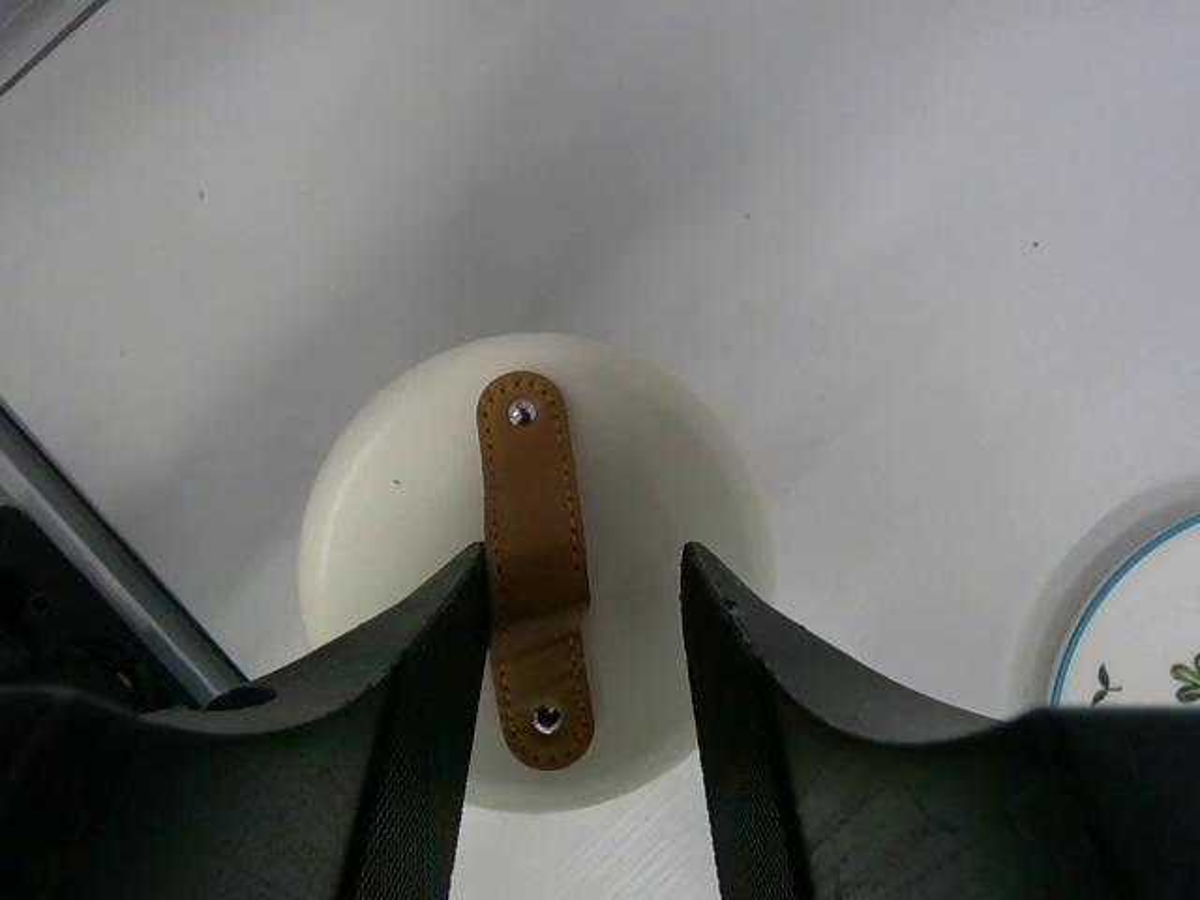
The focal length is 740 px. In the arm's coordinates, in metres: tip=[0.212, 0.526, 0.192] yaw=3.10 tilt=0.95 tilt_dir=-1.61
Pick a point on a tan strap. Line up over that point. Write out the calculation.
Tan strap: pixel (531, 486)
Going straight down, the gripper lands at: (581, 554)
Gap right in the image ≈ -0.011 m
Gap up in the image ≈ 0.015 m
Image right, in the arm's axes = (cos(yaw), sin(yaw)) = (cos(3.10), sin(3.10)) = (-0.999, 0.042)
Image up, in the arm's axes = (-sin(yaw), cos(yaw)) = (-0.042, -0.999)
Move = gap right × image right + gap up × image up = -0.011 × (-0.999, 0.042) + 0.015 × (-0.042, -0.999) = (0.010, -0.015) m
New position = tip + move = (0.212, 0.526) + (0.010, -0.015) = (0.222, 0.511) m
Length of the move = √(0.010² + (-0.015)²) = 0.018 m
Already lined up (within 0.02 m)? 0.018 < 0.02, so yes
